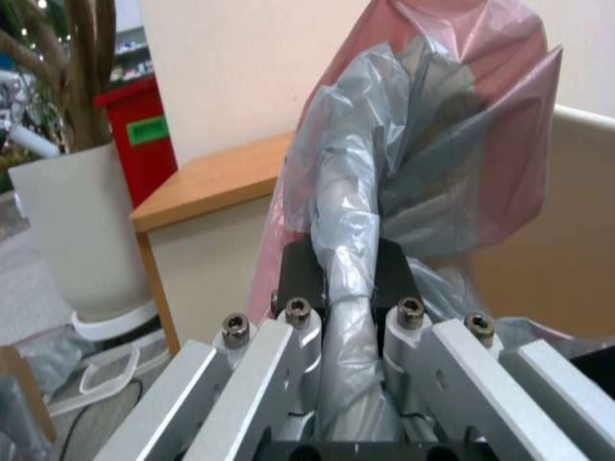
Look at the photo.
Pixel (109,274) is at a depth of 92.7 cm.
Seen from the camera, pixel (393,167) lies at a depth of 11.4 cm.
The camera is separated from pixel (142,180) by 80.3 cm.
